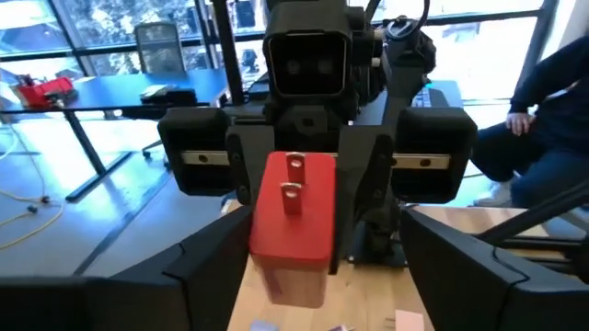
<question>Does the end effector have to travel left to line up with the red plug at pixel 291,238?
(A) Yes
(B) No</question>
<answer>A</answer>
